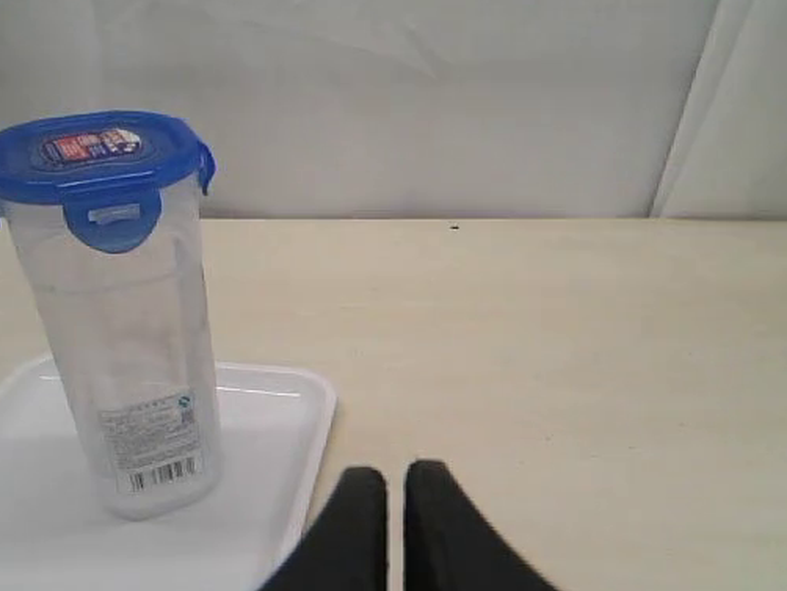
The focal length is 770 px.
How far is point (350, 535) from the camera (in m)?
0.091
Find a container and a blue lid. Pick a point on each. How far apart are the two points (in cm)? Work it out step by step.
Container: pixel (94, 192), depth ≈ 27.7 cm
Blue lid: pixel (105, 163), depth ≈ 29.2 cm
Offset across the image ≈ 1.3 cm
Depth offset = 29.2 − 27.7 = 1.5 cm
Straight-line distance = √(offset across the image² + depth offset²) = √(1.3² + 1.5²) = 2.0 cm
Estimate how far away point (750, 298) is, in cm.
58.8
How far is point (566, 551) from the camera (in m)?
0.370
